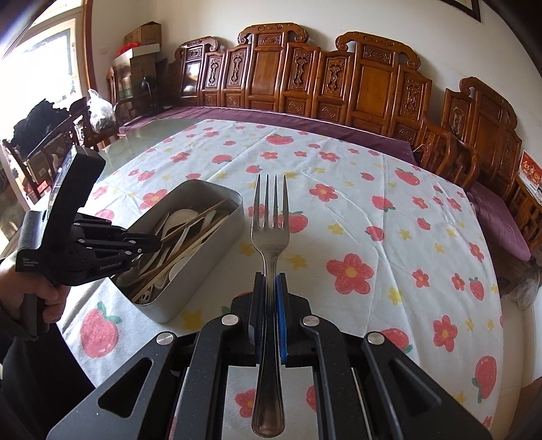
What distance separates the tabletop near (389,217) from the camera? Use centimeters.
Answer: About 35.0 cm.
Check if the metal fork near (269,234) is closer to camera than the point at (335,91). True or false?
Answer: True.
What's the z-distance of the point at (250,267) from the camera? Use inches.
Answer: 10.8 in or so.
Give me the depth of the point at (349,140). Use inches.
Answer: Estimated at 35.0 in.
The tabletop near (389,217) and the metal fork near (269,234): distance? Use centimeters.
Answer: Looks like 30.6 cm.
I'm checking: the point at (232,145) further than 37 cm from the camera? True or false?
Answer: True.
